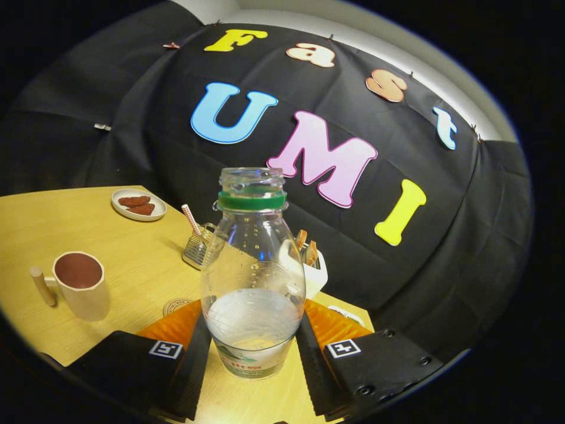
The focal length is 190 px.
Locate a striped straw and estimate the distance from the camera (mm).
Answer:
(190, 219), 386 mm

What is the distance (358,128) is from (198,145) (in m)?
0.622

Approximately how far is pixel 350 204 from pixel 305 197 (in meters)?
0.169

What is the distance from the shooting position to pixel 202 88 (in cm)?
62.1

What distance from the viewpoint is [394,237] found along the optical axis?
68.8cm

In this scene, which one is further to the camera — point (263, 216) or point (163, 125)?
point (163, 125)

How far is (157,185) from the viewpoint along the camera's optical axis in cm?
73.0

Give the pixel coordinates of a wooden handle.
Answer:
[44, 288]

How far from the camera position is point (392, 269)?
2.344 feet

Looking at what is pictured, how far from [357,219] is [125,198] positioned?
85.6 centimetres

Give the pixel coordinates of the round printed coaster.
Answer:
[176,306]

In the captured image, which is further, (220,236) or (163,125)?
(163,125)

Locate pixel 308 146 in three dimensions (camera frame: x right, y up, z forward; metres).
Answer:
(0.097, 0.260, 0.639)

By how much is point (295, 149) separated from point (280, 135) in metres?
0.080

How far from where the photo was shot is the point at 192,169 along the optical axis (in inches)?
26.41

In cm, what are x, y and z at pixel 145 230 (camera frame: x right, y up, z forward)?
(-39.7, -5.9, 45.9)

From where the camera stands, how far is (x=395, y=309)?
2.359 ft

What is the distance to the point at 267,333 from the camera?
85 millimetres

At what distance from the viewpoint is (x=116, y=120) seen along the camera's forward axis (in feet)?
2.015

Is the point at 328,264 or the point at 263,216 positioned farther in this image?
the point at 328,264
